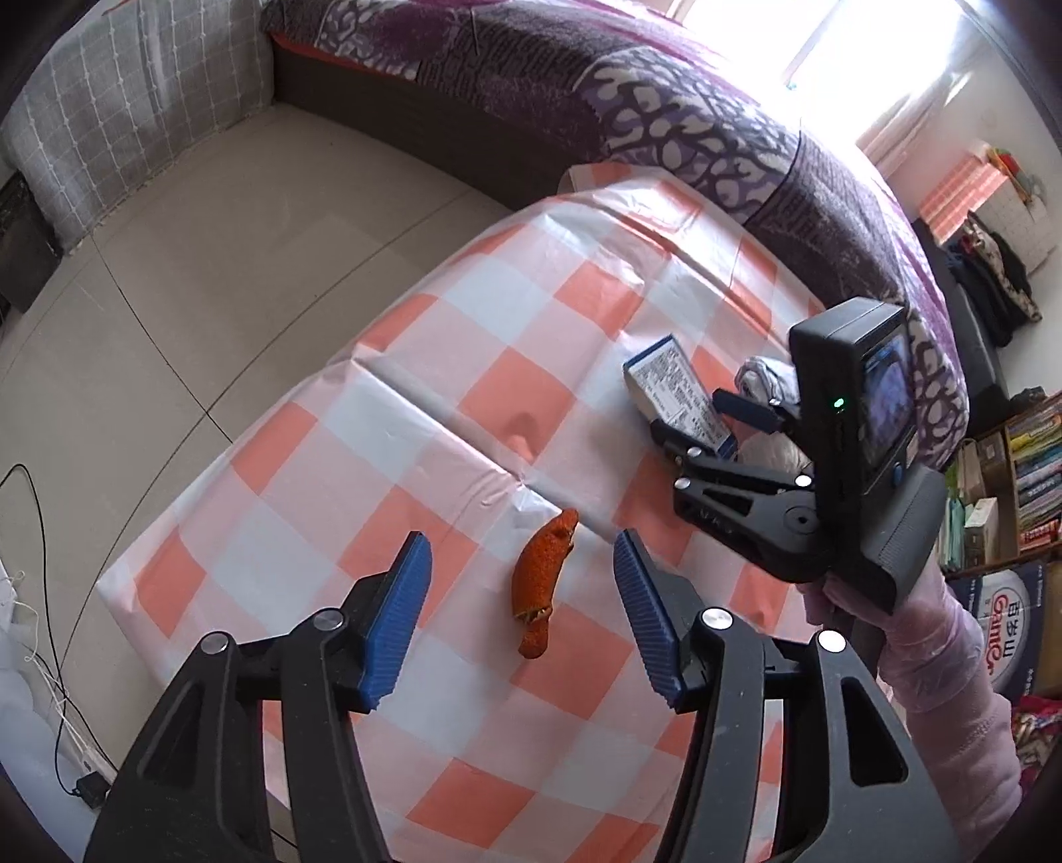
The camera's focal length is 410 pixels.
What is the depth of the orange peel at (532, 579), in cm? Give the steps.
True span ≈ 2.3 cm
Opposite edges: (511, 574), (556, 585)
Span in pixels = √((556 - 511)² + (585 - 574)²) = 46 px
Distance from the camera = focal length · true span / span in pixels = 410 · 2.3 / 46 = 20.5 cm
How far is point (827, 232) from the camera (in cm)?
35.9
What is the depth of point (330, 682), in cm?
5.7
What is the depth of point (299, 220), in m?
0.548
